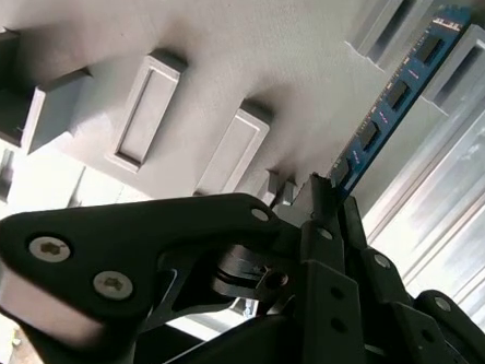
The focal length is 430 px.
Tell me how long the grey holder block at (161, 70) is, end to end. Reply in plain English.
In real life, the grey holder block at (161, 70) is about 6.0 centimeters long.

For this image, determine the depth of the grey holder block at (161, 70). Reply in plain English.
The grey holder block at (161, 70) appears at a camera distance of 19.7 centimeters.

